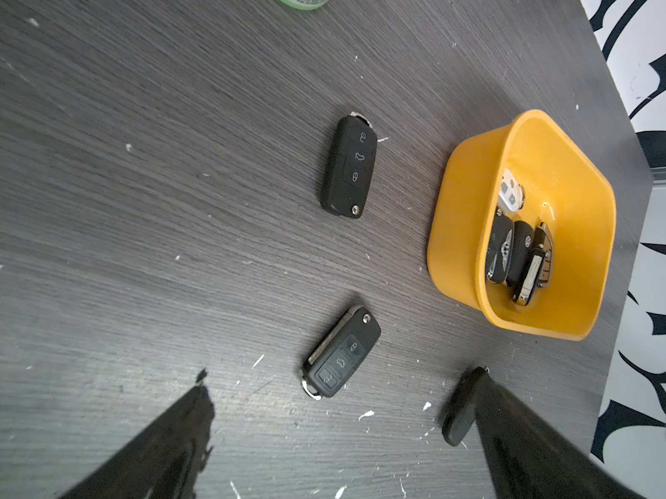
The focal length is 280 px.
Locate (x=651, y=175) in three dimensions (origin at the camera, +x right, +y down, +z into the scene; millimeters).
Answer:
(681, -149, 582)

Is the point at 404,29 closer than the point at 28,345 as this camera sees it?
No

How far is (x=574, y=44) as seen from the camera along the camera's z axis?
367 mm

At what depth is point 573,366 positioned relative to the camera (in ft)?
1.489

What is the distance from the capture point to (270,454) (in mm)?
202

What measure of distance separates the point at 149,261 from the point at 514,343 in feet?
1.299

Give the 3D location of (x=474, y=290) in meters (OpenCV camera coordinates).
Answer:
(0.103, 0.028, 0.205)

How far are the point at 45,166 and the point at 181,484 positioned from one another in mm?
142

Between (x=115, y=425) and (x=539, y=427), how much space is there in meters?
0.194

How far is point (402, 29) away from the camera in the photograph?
223mm

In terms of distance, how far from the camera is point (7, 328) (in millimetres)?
133

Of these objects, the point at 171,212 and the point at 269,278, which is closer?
the point at 171,212

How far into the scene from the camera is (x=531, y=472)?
2.95 inches

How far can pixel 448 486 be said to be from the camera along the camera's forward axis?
0.310 m

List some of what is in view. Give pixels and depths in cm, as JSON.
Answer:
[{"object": "storage box", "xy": [455, 226], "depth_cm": 22.5}]

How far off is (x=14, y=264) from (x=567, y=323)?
1.490ft

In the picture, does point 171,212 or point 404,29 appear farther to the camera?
point 404,29

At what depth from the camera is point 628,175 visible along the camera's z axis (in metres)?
0.510
